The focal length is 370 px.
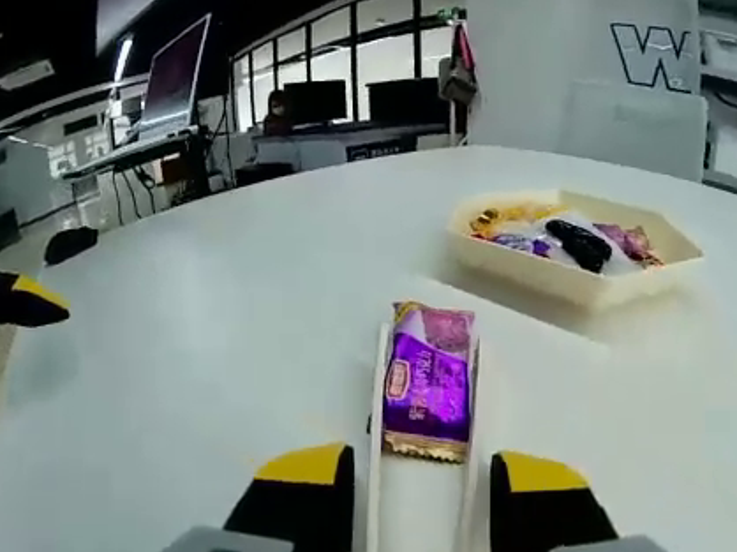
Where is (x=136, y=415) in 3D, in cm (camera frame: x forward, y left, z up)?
(15.0, 11.8, -6.7)

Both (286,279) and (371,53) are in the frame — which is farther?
(371,53)

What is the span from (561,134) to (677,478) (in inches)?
42.60

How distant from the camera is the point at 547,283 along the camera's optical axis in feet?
0.643

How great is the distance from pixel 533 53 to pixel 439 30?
1.338 m

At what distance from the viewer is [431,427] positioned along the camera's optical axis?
0.125 metres

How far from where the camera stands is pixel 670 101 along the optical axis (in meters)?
0.663

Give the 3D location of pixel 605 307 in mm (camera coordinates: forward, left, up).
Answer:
(187, -139, -19)

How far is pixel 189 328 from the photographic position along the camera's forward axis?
221 mm

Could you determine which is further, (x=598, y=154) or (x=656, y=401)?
(x=598, y=154)

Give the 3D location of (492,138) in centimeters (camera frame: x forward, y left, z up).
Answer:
(236.7, -84.7, 97.2)

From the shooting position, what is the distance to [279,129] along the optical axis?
2891 millimetres

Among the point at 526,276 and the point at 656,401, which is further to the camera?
the point at 526,276

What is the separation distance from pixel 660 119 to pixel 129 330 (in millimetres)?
1147

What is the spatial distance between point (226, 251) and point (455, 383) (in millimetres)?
281

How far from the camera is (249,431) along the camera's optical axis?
0.467 ft

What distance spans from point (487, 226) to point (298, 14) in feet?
16.816

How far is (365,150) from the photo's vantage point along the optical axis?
7.180 feet

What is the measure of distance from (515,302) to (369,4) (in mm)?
4345

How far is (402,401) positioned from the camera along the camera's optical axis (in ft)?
0.433

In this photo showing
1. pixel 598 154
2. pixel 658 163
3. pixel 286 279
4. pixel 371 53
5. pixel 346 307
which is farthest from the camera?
pixel 371 53

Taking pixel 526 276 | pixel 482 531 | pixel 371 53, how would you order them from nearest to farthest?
pixel 482 531 < pixel 526 276 < pixel 371 53

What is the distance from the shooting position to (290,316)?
0.746ft
